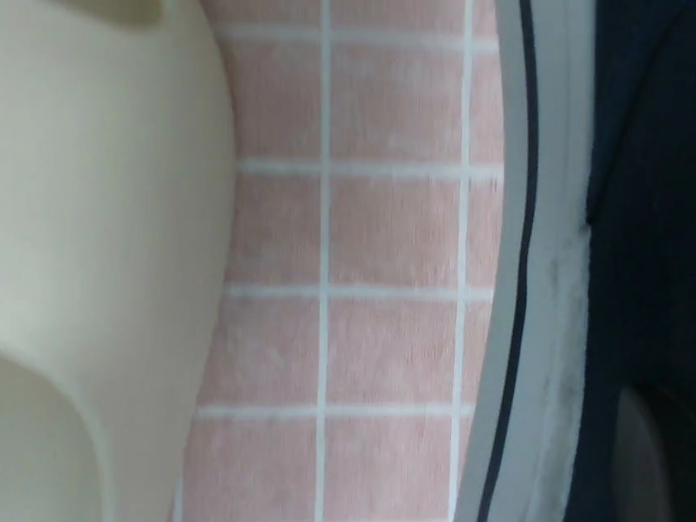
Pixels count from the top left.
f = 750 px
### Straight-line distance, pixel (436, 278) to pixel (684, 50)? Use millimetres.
Approximately 179 millimetres.

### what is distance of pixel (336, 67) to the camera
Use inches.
Approximately 11 inches.

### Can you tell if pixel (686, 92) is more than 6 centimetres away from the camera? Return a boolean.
True

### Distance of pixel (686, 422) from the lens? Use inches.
Approximately 4 inches.

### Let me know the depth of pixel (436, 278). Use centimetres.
Approximately 29 centimetres.

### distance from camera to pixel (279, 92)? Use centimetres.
Approximately 28 centimetres.

